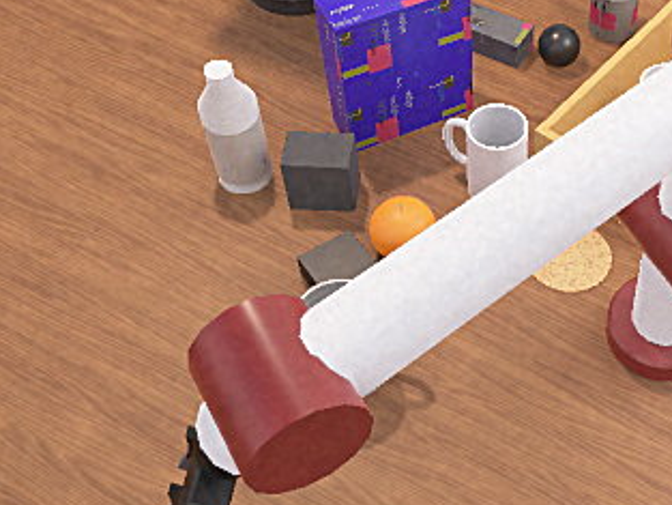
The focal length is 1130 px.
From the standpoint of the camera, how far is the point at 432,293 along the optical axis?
2.625 ft

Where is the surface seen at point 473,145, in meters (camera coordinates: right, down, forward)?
(0.153, -0.121, 1.263)

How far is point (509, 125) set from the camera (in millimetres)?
1306

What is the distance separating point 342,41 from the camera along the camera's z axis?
126.5 cm

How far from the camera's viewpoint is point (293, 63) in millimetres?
1514

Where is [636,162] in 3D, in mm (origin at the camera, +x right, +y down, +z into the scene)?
(226, -69, 833)

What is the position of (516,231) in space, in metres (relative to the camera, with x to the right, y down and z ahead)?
(0.130, -0.016, 0.813)

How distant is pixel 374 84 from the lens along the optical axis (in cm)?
133.5

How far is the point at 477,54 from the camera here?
1492mm

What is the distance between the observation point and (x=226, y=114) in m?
1.289

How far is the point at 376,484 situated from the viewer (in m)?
1.145

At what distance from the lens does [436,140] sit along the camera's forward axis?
1.409 metres
